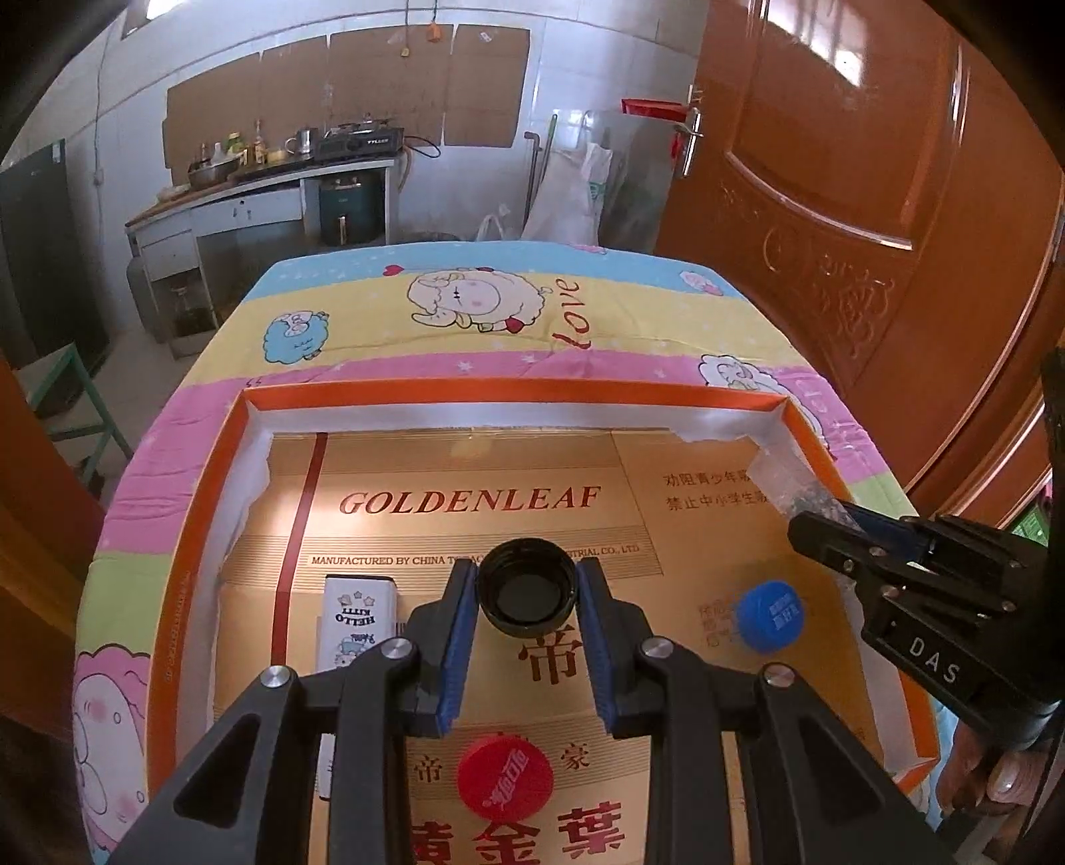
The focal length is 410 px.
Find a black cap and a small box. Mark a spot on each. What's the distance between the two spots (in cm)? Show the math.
Black cap: at (528, 593), depth ~ 12.2 cm
Small box: at (358, 623), depth ~ 11.7 cm
Offset in the image plane ~ 5.6 cm
Depth offset = 12.2 - 11.7 = 0.5 cm
Total distance = sqrt(offset in the image plane**2 + depth offset**2) = sqrt(5.6**2 + 0.5**2) = 5.6 cm
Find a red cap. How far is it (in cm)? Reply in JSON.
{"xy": [504, 780], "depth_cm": 9.4}
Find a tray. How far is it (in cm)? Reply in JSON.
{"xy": [506, 394], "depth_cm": 18.6}
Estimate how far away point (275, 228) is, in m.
1.22
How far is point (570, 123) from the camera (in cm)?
144.4
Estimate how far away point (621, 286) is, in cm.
35.6
